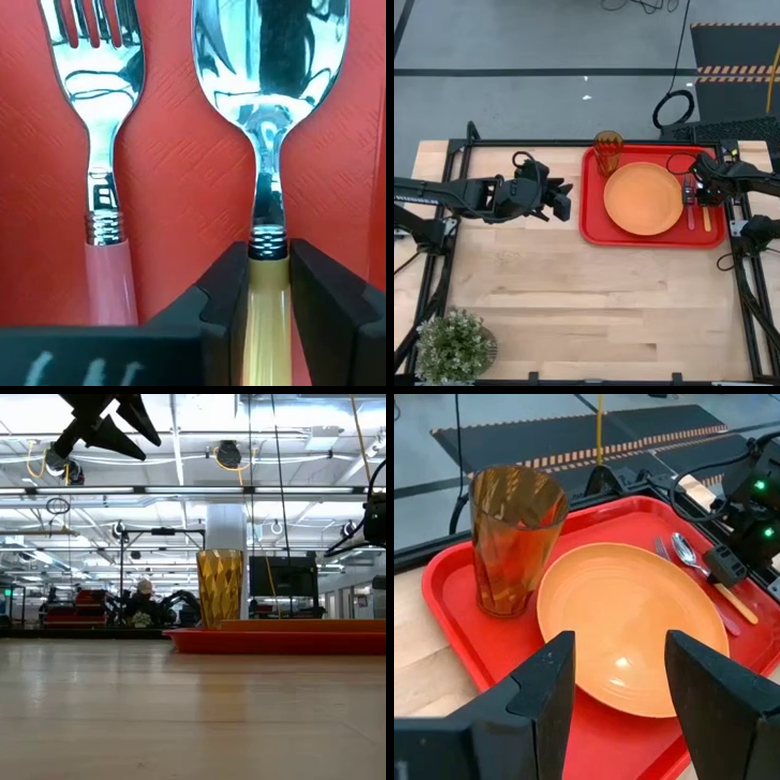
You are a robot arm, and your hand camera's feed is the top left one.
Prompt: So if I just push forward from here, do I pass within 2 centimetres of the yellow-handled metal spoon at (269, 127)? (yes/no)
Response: no

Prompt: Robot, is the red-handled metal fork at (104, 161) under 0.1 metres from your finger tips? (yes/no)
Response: yes

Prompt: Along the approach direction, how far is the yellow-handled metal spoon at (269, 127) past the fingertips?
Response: approximately 0.006 metres

